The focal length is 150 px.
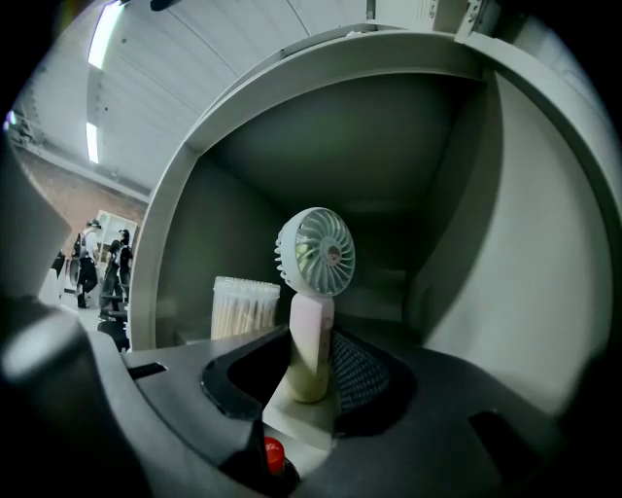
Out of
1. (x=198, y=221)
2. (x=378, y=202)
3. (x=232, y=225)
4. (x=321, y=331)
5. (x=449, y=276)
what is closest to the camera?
(x=321, y=331)

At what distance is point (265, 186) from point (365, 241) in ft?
0.970

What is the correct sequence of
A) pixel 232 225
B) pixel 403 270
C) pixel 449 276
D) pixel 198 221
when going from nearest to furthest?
pixel 449 276, pixel 198 221, pixel 232 225, pixel 403 270

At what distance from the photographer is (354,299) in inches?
14.96

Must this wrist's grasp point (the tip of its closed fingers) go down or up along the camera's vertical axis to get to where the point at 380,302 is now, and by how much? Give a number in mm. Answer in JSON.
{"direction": "down", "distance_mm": 82}

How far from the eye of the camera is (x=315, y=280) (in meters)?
0.092

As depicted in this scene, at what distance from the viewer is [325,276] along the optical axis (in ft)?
0.313

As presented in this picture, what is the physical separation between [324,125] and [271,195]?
17.3cm

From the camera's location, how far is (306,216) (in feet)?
0.310

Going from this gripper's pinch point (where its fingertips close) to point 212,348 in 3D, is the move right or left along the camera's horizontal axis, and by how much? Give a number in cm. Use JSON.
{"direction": "left", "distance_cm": 4.3}

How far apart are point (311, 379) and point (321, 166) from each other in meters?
0.214

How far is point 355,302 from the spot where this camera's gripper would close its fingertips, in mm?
307

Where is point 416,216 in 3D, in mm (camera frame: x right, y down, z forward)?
(213, -73, 265)

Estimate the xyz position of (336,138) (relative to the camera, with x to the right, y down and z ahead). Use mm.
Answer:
(22, -109, 120)

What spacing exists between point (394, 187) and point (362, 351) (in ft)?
0.718

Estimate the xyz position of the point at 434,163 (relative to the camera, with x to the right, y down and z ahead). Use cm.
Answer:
(14.8, -10.7, 13.3)

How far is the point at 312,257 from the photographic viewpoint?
92mm

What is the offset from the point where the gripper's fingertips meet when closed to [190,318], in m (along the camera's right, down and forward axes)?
(-0.143, 0.028, 0.032)

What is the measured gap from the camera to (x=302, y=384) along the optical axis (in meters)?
0.083

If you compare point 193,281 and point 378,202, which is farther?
point 378,202

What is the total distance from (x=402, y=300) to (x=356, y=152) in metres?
0.356

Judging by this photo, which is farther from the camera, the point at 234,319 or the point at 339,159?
the point at 339,159

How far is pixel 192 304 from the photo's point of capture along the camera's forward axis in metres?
0.144

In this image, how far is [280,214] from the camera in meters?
0.315

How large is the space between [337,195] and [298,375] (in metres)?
0.244

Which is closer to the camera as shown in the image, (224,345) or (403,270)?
(224,345)

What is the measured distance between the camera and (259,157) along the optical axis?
0.499ft
